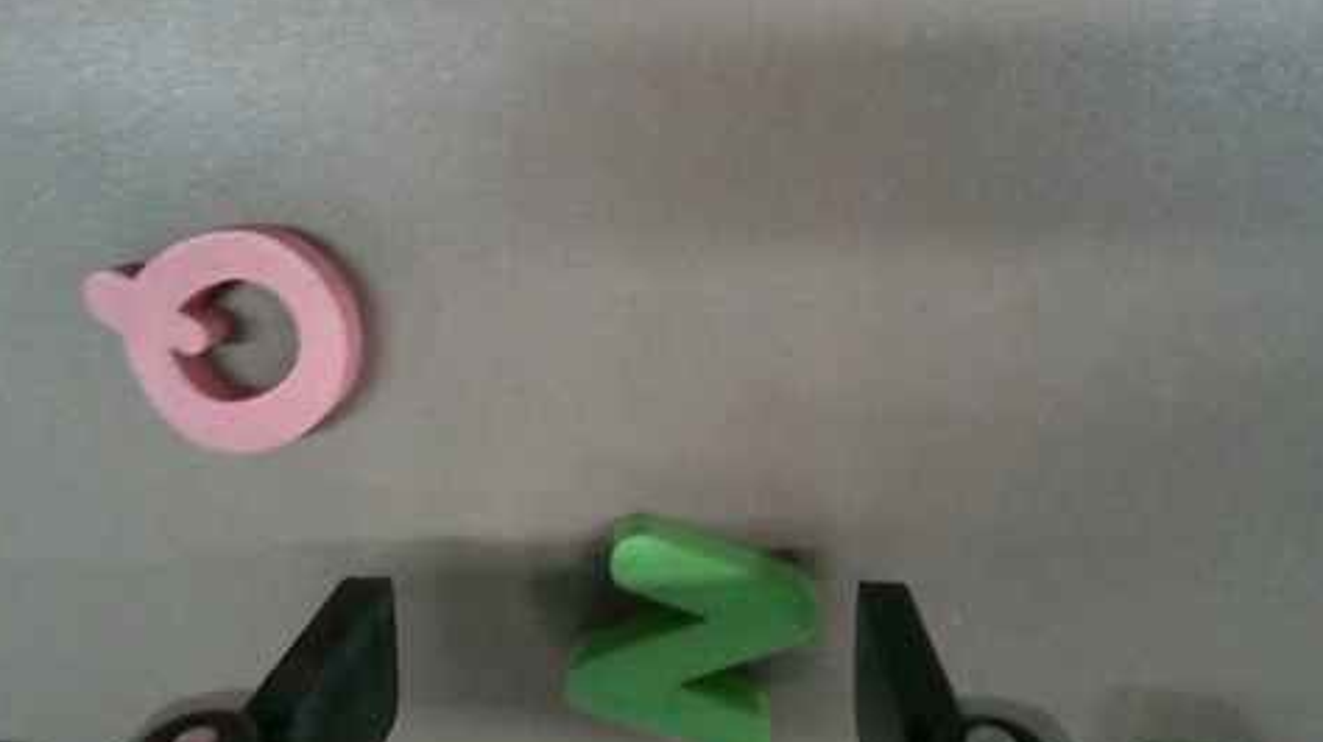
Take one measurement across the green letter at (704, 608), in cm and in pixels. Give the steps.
Physical span ≈ 3.2 cm
Opposite edges: (663, 739), (727, 536)
Apparent span = √((727 - 663)² + (739 - 536)²) = 213 px
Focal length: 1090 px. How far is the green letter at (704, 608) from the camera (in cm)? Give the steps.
Distance = focal length · physical span / apparent span = 1090 · 3.2 / 213 = 16.4 cm
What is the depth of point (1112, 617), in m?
0.17
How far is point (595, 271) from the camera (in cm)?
15.9
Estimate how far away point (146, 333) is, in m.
0.15
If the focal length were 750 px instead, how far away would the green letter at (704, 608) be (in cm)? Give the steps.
Distance = focal length · physical span / apparent span = 750 · 3.2 / 213 = 11.3 cm
